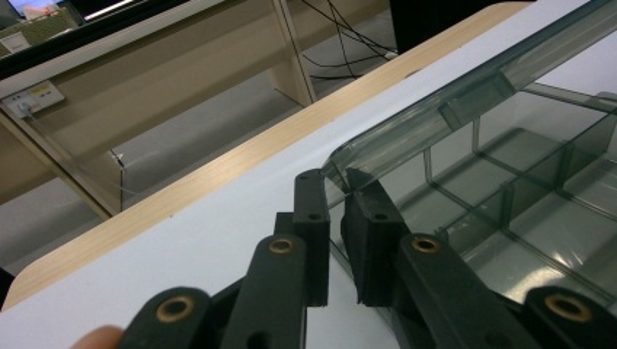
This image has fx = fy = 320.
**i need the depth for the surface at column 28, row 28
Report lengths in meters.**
about 1.277 m

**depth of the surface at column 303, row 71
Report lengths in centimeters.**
about 167.7 cm

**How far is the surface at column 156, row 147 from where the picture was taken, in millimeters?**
about 2064 mm

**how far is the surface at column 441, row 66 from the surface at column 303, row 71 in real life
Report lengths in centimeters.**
about 137.1 cm

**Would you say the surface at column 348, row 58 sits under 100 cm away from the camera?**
no

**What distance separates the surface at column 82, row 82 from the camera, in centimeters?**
about 123.2 cm

